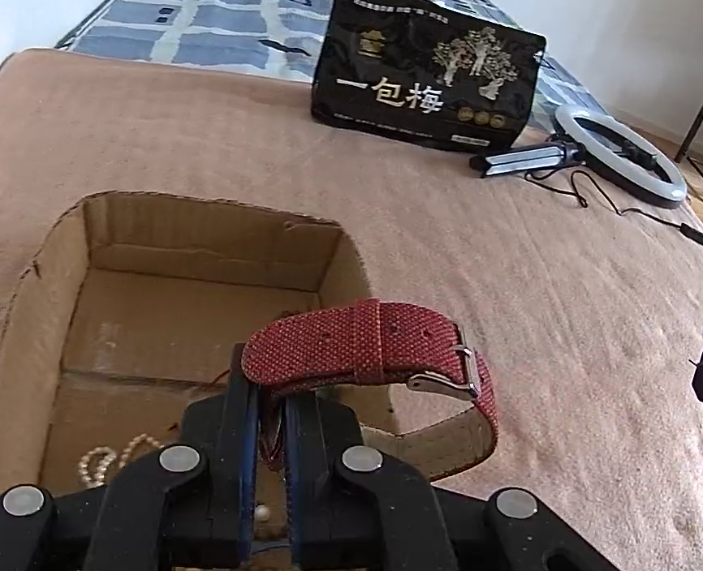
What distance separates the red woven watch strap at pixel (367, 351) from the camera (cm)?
The range from the camera to the red woven watch strap at pixel (367, 351) is 9.8 cm.
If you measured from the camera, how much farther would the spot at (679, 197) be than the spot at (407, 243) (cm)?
The camera's distance to the spot at (679, 197) is greater than its distance to the spot at (407, 243) by 21.9 cm.
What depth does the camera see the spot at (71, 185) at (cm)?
The depth of the spot at (71, 185) is 34.3 cm.
